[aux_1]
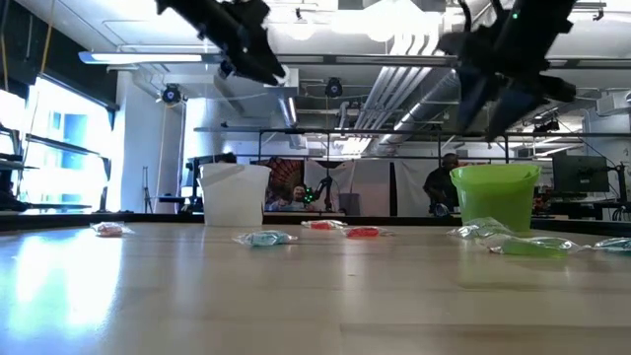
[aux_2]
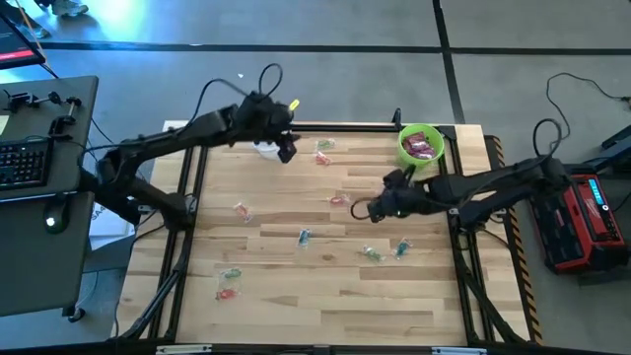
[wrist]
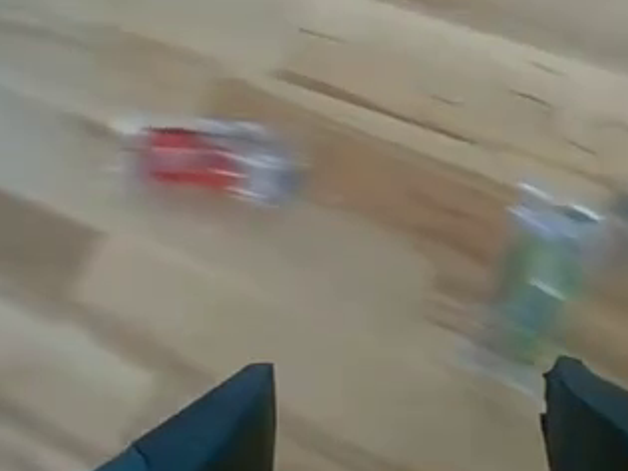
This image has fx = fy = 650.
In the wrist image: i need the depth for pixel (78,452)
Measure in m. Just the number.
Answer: 0.260
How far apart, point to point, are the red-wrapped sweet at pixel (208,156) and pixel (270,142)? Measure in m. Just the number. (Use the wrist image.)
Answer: 0.027
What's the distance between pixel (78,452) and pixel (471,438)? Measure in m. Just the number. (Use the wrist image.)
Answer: 0.155
